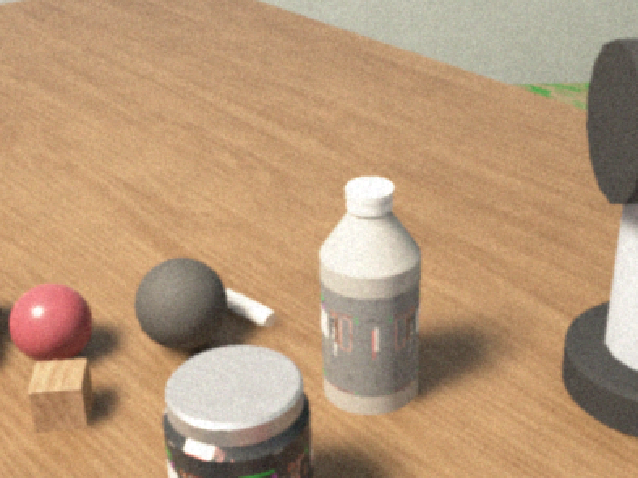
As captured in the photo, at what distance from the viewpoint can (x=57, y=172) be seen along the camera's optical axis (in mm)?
1019

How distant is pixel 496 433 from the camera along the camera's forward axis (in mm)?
637

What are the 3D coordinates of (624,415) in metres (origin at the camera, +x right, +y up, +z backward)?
(0.195, -0.113, -0.621)

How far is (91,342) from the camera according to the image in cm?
74.6

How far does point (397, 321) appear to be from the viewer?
628mm

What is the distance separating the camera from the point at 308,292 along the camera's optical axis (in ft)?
2.622

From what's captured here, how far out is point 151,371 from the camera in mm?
711

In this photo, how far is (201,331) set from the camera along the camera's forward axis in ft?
2.313

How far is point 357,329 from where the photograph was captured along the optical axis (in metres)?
0.628

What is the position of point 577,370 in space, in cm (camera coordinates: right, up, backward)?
(17.1, -8.7, -64.5)

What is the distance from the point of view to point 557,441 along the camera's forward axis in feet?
2.060
